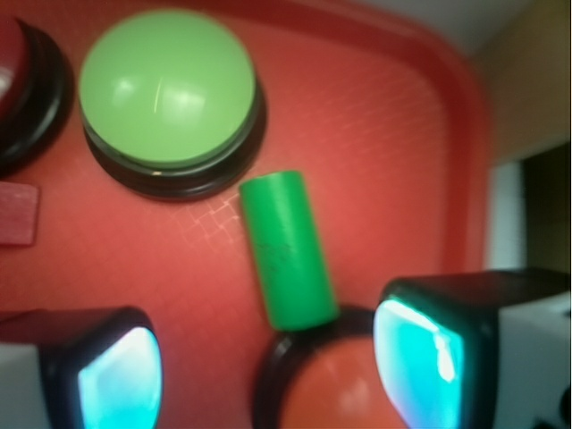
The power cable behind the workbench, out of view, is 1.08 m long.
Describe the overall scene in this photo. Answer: A red tray holds a few dome-topped buttons with black bases, along with a green cylinder and a small red block. Two dark gripper fingertips with glowing cyan pads reach in from the lower corners. The tray's raised edge runs along the top and right, with a blurry background beyond it.
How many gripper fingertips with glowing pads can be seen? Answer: Two
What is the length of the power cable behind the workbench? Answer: The power cable is 1.08 m long.
am i right that the green button at pixel (167,90) is further from camera than pixel (548,164) Answer: no
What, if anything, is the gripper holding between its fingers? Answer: Nothing
